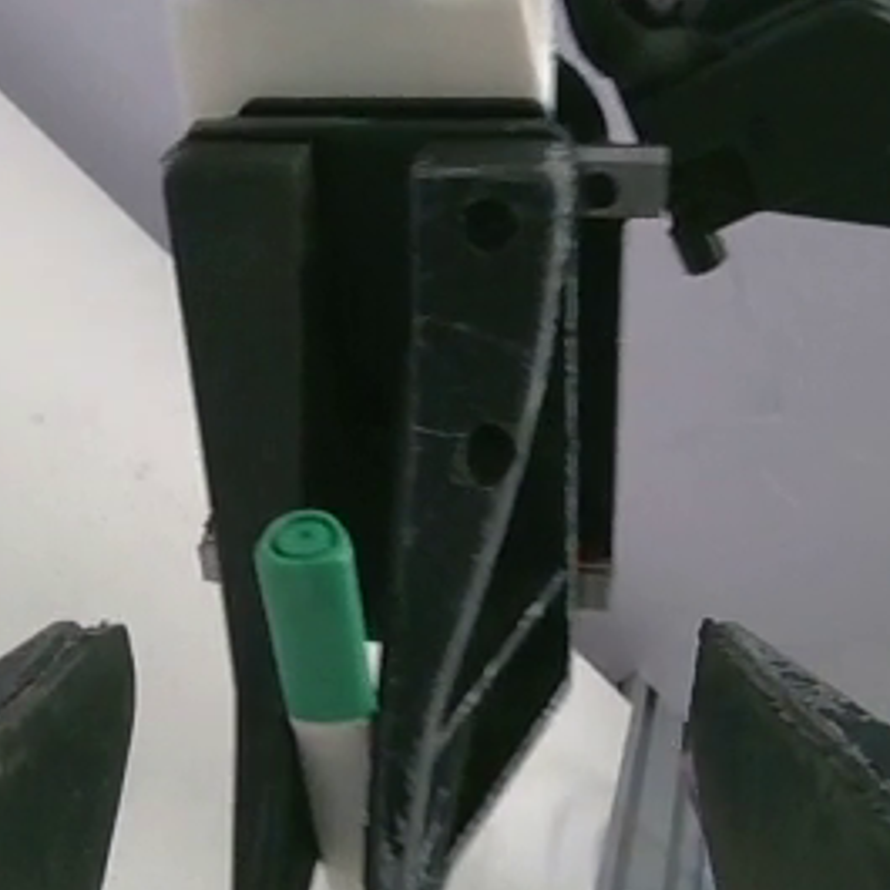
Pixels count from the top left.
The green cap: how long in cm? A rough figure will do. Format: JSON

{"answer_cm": 3}

